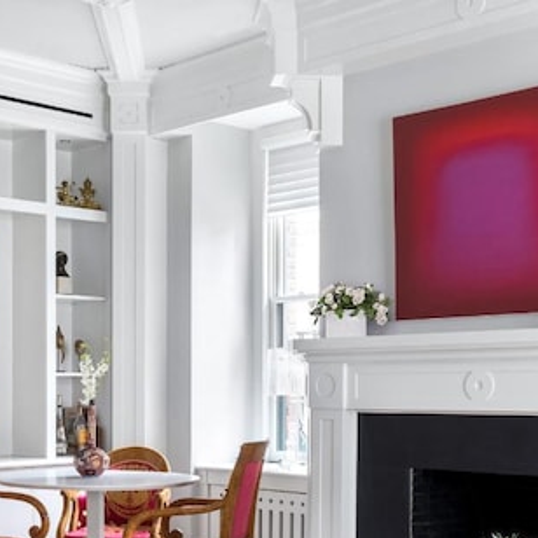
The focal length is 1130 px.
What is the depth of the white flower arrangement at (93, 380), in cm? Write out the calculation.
Edges: (87, 351), (87, 405)
True size: about 30.5 cm
Size in pixels = 405 - 351 = 54 px
Distance = focal length * true size / size in pixels = 1130 * 30.5 / 54 = 638.2 cm
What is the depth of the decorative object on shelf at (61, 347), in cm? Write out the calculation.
Edges: (59, 325), (62, 370)
True size: about 27.7 cm
Size in pixels = sqrt((62 - 59)^2 + (370 - 325)^2) = 45 px
Distance = focal length * true size / size in pixels = 1130 * 27.7 / 45 = 695.6 cm
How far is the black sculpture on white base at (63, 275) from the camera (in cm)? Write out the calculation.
Edges: (62, 251), (64, 294)
True size: about 26.5 cm
Size in pixels = sqrt((64 - 62)^2 + (294 - 251)^2) = 43 px
Distance = focal length * true size / size in pixels = 1130 * 26.5 / 43 = 696.4 cm
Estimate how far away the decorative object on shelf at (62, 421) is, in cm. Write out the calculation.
Edges: (59, 395), (62, 455)
True size: about 36.6 cm
Size in pixels = sqrt((62 - 59)^2 + (455 - 395)^2) = 60 px
Distance = focal length * true size / size in pixels = 1130 * 36.6 / 60 = 689.3 cm
